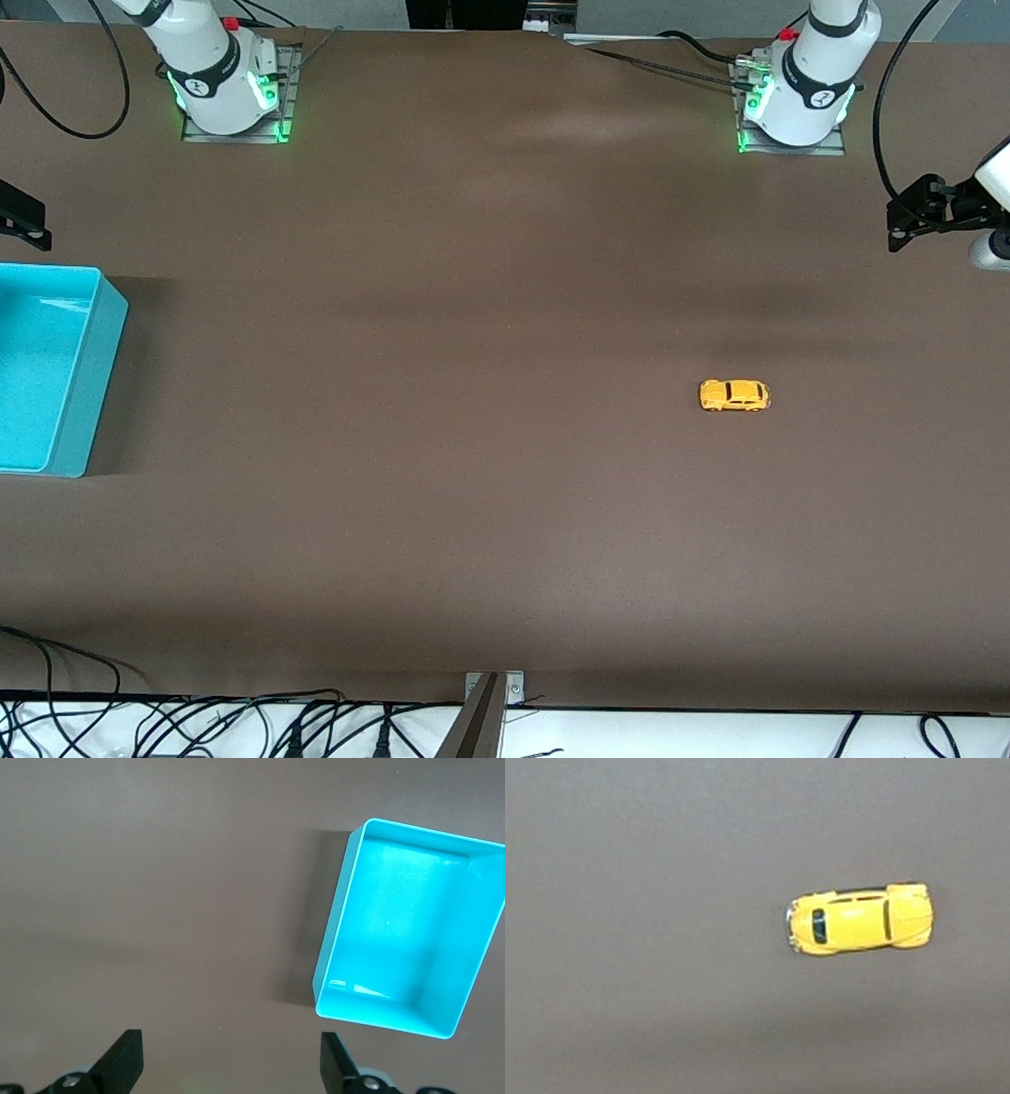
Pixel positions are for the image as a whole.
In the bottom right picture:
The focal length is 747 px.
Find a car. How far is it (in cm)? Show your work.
Pixel: (859, 916)
Endpoints: (788, 926), (934, 913)
Span in the image = √((934 − 788)² + (926 − 913)²) = 147 px
True span ≈ 10.8 cm
Distance = focal length × true span / span in the image = 747 × 10.8 / 147 = 54.9 cm
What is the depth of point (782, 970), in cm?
58.3
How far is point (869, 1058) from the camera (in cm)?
59.4
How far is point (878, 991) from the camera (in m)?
0.586
